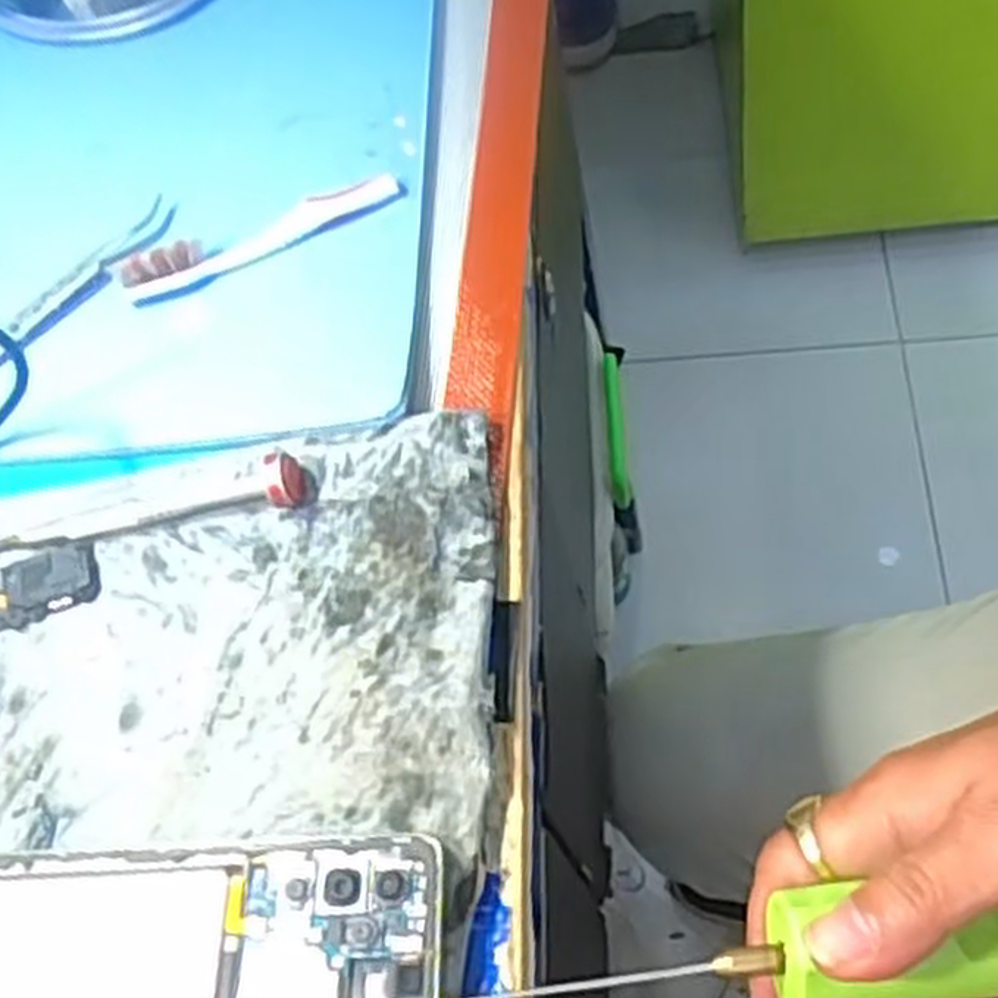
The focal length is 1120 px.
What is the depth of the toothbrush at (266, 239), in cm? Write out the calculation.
Edge pixels: (127, 300), (399, 179)
Physical size parallel to the image plane ≈ 10.9 cm
Size in pixels = sqrt((399 - 127)^2 + (300 - 179)^2) = 298 px
Depth = focal length * physical size / size in pixels = 1120 * 10.9 / 298 = 41.0 cm
